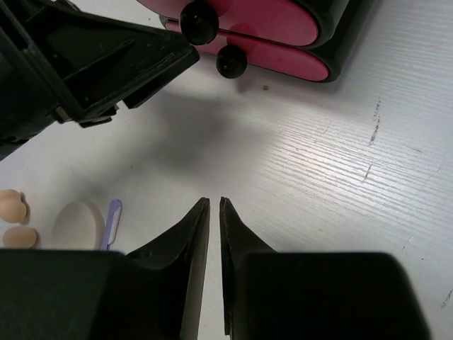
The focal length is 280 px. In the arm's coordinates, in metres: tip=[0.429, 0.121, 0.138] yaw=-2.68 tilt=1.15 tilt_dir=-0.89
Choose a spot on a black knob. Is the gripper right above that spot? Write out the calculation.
Black knob: at (199, 19)
Where the gripper would land: (277, 217)
Offset right in the image ~ -0.025 m
Offset up in the image ~ 0.139 m
Image right, in the arm's axes = (cos(yaw), sin(yaw)) = (cos(-2.68), sin(-2.68)) = (-0.895, -0.445)
Image up, in the arm's axes = (-sin(yaw), cos(yaw)) = (0.445, -0.895)
Move = offset right * image right + offset up * image up = -0.025 * (-0.895, -0.445) + 0.139 * (0.445, -0.895) = (0.084, -0.113) m
Goal = tip + move = (0.429, 0.121) + (0.084, -0.113) = (0.513, 0.008) m
Length of the move = sqrt(0.084**2 + (-0.113)**2) = 0.141 m
Lined up (within 0.02 m)? 0.141 >= 0.02, so no
